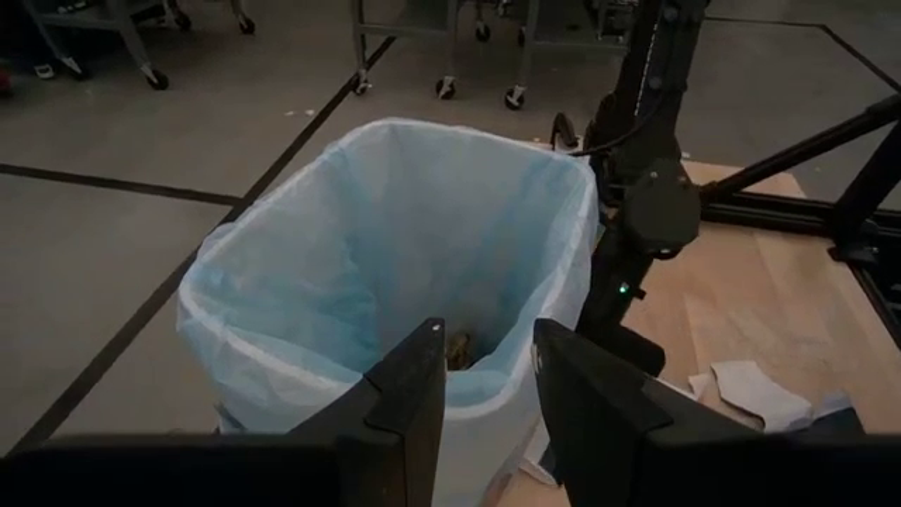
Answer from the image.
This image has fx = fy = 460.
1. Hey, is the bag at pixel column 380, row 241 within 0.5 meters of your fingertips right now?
Yes
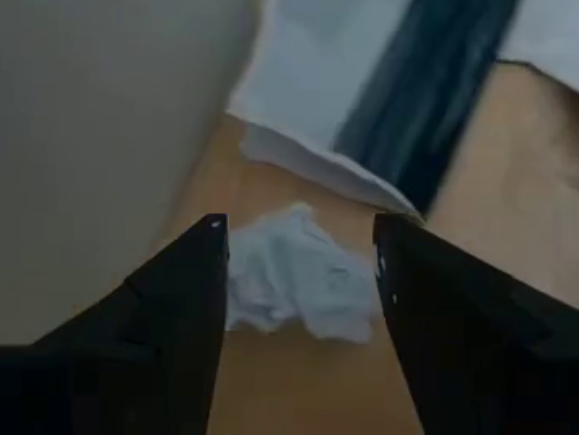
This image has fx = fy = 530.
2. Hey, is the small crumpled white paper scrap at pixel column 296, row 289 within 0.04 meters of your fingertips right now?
Yes
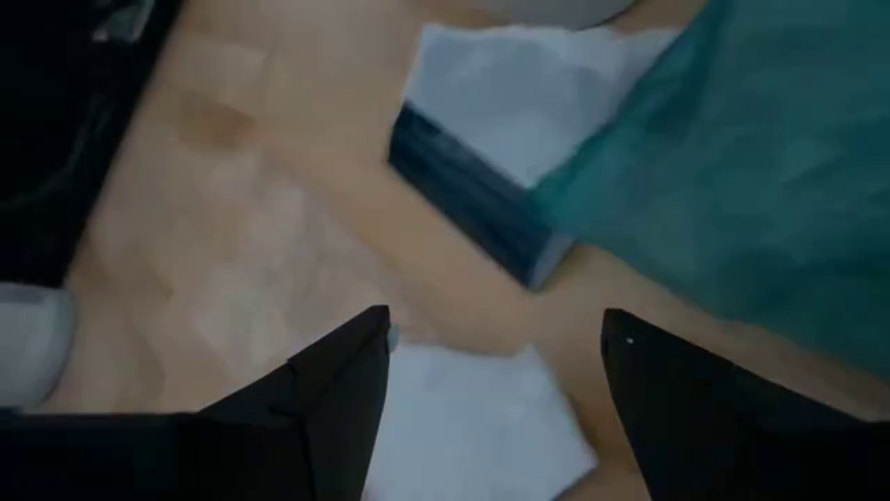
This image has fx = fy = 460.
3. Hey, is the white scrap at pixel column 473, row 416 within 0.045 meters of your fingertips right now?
No
